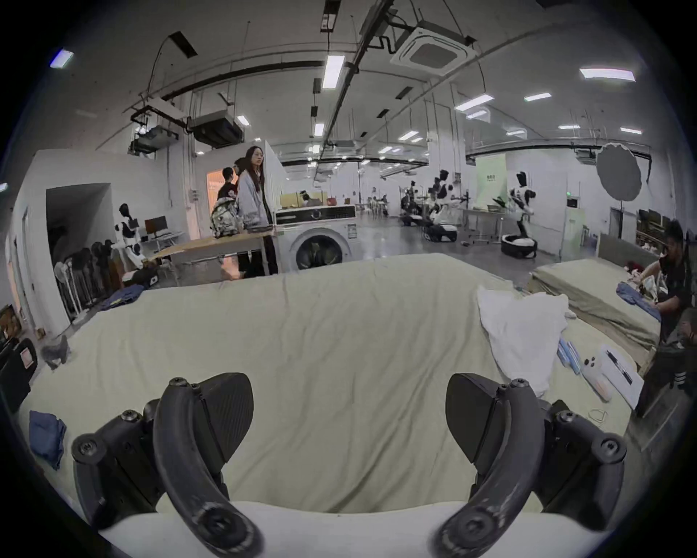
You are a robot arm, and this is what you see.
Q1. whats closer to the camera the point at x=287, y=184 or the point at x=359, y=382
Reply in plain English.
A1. Pretty sure it's the point at x=359, y=382.

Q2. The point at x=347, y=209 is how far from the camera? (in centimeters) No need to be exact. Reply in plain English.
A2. The point at x=347, y=209 sits about 144 centimeters away.

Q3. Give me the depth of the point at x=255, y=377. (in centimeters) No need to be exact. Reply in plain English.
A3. Close to 36 centimeters.

